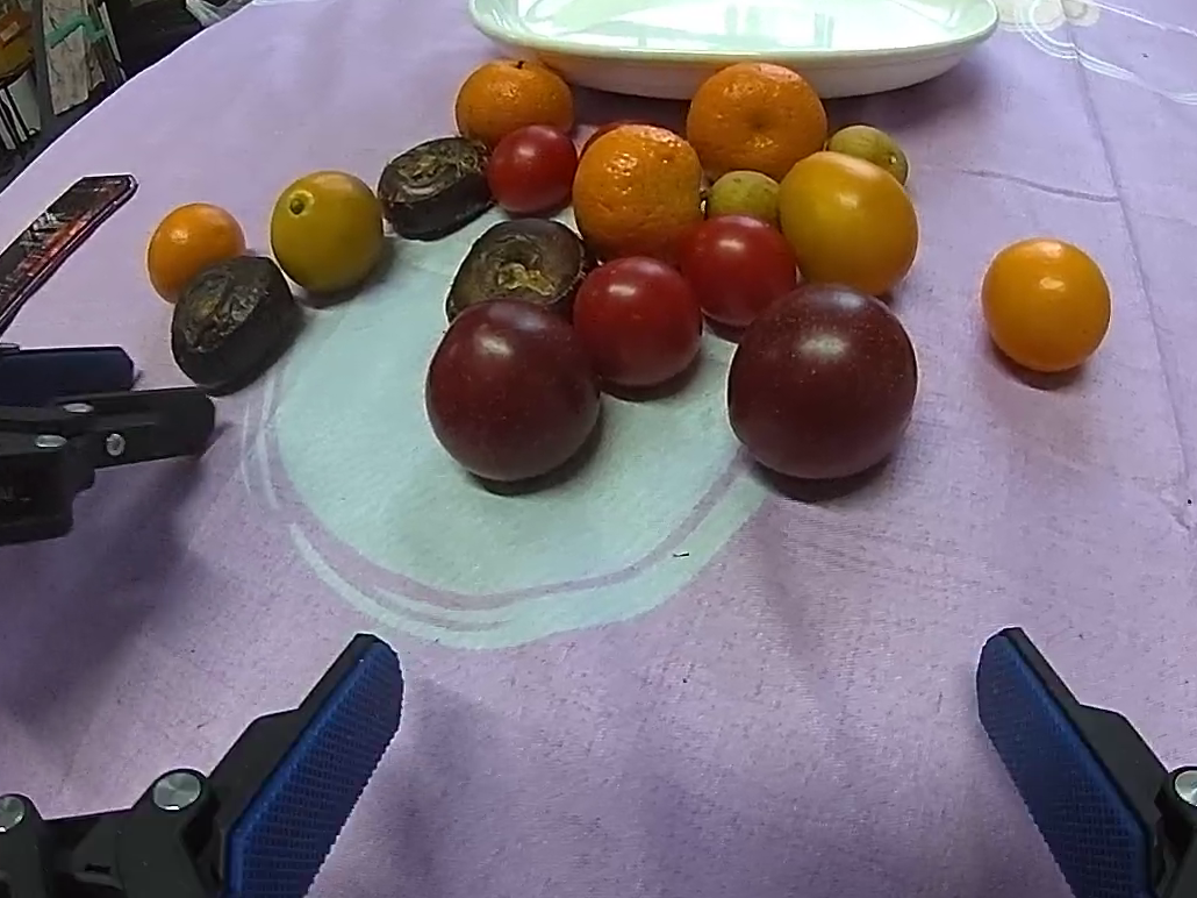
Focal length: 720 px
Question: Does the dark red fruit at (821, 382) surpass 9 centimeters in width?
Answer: No

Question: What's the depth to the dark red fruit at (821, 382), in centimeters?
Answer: 13.5

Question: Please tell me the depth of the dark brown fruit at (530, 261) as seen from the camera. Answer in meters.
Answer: 0.179

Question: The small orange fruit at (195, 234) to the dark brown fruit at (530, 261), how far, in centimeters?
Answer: 12.6

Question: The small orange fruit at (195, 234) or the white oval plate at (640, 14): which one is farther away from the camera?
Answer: white oval plate

